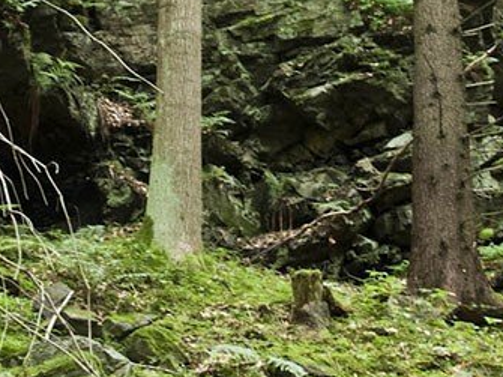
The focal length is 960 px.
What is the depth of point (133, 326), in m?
6.57
